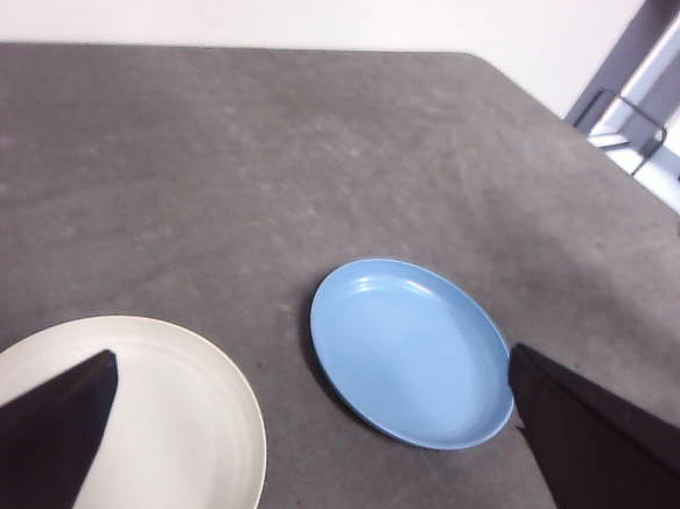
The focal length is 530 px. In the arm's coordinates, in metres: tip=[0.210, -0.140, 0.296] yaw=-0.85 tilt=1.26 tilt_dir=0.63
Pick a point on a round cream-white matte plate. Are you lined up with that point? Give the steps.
Round cream-white matte plate: pixel (183, 443)
Going straight down, the gripper lands: below the picture
Offset right in the picture ≈ -0.022 m
Offset up in the picture ≈ 0.126 m
Picture right, in the arm's axes = (cos(yaw), sin(yaw)) = (cos(-0.85), sin(-0.85)) = (0.660, -0.751)
Picture up, in the arm's axes = (-sin(yaw), cos(yaw)) = (0.751, 0.660)
Move = offset right · picture right + offset up · picture up = -0.022 · (0.660, -0.751) + 0.126 · (0.751, 0.660) = (0.080, 0.100) m
Goal = tip + move = (0.210, -0.140) + (0.080, 0.100) = (0.290, -0.040) m
Distance to move = √(0.080² + 0.100²) = 0.128 m
Lined up (within 0.02 m)? 0.128 ≥ 0.02, so no
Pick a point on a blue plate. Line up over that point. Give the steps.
Blue plate: pixel (414, 355)
Going straight down, the gripper lands: below the picture
Offset right in the picture ≈ 0.172 m
Offset up in the picture ≈ 0.241 m
Picture right, in the arm's axes = (cos(yaw), sin(yaw)) = (cos(-0.85), sin(-0.85)) = (0.660, -0.751)
Picture up, in the arm's axes = (-sin(yaw), cos(yaw)) = (0.751, 0.660)
Move = offset right · picture right + offset up · picture up = 0.172 · (0.660, -0.751) + 0.241 · (0.751, 0.660) = (0.295, 0.030) m
Goal = tip + move = (0.210, -0.140) + (0.295, 0.030) = (0.505, -0.110) m
Distance to move = √(0.295² + 0.030²) = 0.297 m
Lined up before moving (within 0.02 m)? 0.297 ≥ 0.02, so no
